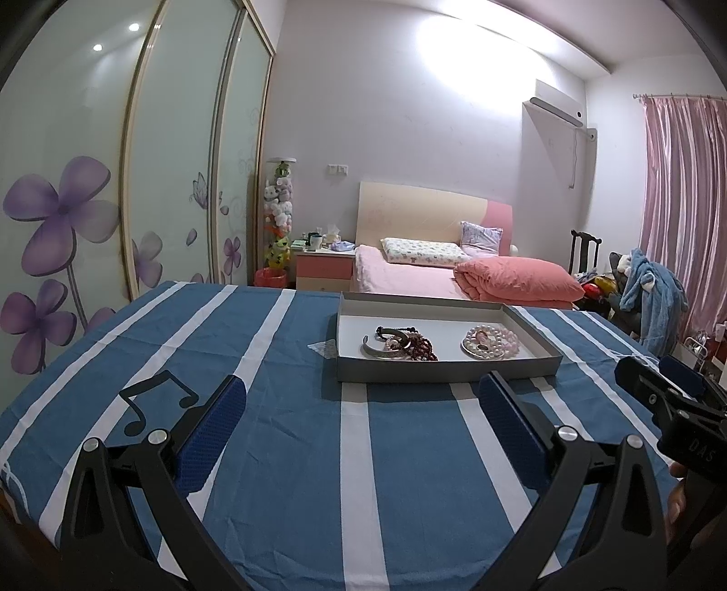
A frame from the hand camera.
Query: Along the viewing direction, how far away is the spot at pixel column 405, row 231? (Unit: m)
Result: approx. 2.33 metres
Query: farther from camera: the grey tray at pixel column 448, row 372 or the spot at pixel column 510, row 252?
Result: the spot at pixel column 510, row 252
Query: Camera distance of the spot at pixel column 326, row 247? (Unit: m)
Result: approx. 2.17 metres
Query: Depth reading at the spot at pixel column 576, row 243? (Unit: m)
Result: approx. 2.20 metres
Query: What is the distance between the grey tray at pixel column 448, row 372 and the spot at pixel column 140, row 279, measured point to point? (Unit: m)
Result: approx. 1.10 metres
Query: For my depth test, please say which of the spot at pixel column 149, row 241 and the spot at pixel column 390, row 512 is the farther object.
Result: the spot at pixel column 149, row 241
